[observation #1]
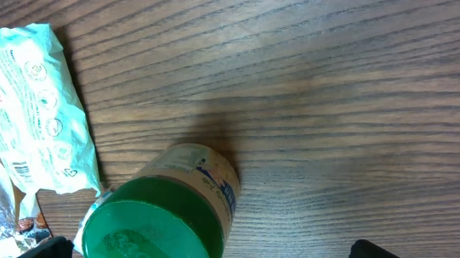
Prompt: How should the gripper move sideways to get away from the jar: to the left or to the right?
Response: right

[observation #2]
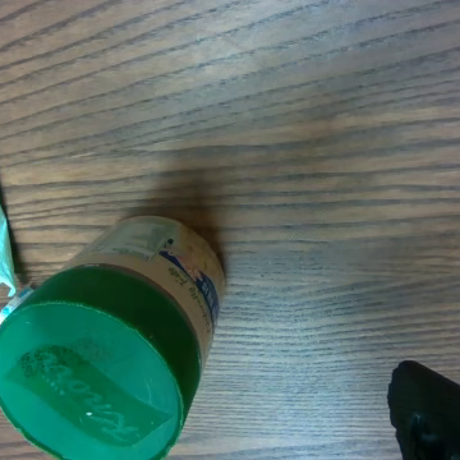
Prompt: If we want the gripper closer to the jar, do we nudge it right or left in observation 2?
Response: left

